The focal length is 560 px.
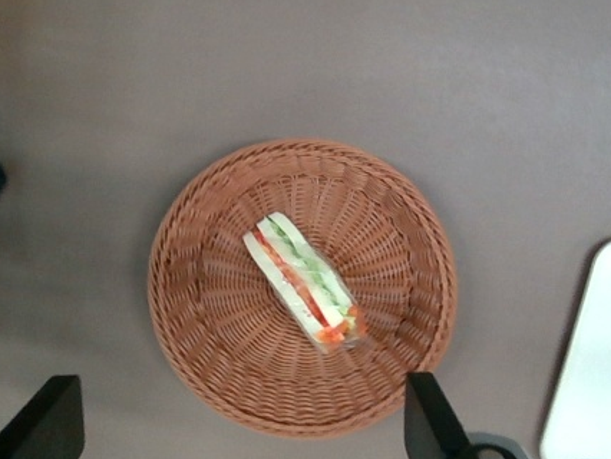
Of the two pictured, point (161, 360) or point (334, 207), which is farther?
point (161, 360)

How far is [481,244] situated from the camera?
0.57 m

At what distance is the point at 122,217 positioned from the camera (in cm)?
58.3

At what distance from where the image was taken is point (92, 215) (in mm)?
584

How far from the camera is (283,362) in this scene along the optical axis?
23.12 inches

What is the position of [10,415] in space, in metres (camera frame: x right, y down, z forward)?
(-0.329, 0.207, 0.634)

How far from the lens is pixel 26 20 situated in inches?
21.62

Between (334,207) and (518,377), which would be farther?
(518,377)

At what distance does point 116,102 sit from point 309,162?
20.9 centimetres

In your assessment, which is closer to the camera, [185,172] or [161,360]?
[185,172]

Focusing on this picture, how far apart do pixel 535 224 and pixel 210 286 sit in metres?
0.34

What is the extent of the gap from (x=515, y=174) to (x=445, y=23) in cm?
16.4

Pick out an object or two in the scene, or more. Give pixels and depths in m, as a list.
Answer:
- sandwich [304,283]: 0.486 m

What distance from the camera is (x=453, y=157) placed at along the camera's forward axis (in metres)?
0.55

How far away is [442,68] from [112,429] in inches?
20.63

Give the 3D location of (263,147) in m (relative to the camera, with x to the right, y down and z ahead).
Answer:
(-0.039, -0.076, 0.508)

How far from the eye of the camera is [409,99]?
0.54 meters

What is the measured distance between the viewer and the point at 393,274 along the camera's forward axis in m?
0.56
